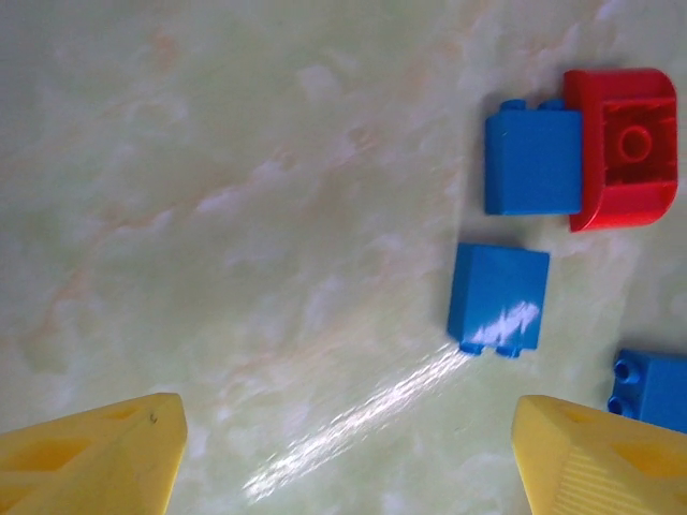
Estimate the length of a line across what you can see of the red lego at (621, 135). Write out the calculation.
Physical size ~ 5.9 cm
Edge pixels: (618, 70), (626, 226)
Apparent size = sqrt((626 - 618)**2 + (226 - 70)**2) = 156 px
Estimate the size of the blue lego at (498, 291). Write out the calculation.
Physical size ~ 3.8 cm
Edge pixels: (491, 345), (504, 246)
Apparent size = sqrt((504 - 491)**2 + (345 - 246)**2) = 100 px
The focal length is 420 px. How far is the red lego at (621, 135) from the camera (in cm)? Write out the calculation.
Depth = focal length * physical size / apparent size = 420 * 5.9 / 156 = 15.9 cm
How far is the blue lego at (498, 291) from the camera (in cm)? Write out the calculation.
Depth = focal length * physical size / apparent size = 420 * 3.8 / 100 = 16.0 cm
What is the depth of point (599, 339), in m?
0.182
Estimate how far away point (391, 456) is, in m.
0.174
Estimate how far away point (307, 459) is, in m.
0.169
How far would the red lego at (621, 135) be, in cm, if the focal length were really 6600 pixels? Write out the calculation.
Depth = focal length * physical size / apparent size = 6600 * 5.9 / 156 = 249.6 cm
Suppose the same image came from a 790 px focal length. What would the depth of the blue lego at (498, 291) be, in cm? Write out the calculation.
Depth = focal length * physical size / apparent size = 790 * 3.8 / 100 = 30.0 cm
